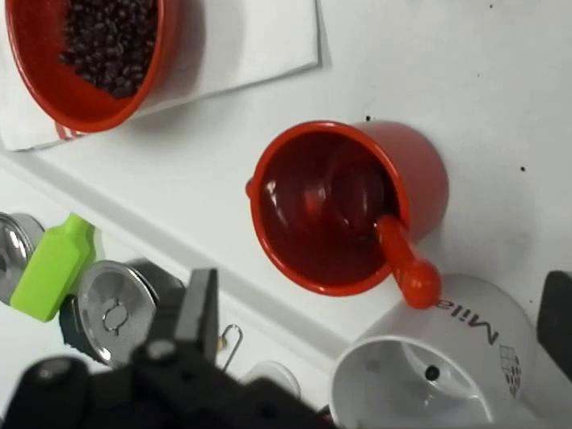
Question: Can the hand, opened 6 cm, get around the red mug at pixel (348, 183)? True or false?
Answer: false

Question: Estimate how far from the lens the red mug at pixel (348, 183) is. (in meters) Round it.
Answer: approx. 0.36 m

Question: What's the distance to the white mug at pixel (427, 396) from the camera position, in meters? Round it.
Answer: approx. 0.35 m

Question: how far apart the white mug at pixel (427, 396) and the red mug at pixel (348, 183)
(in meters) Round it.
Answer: approx. 0.13 m

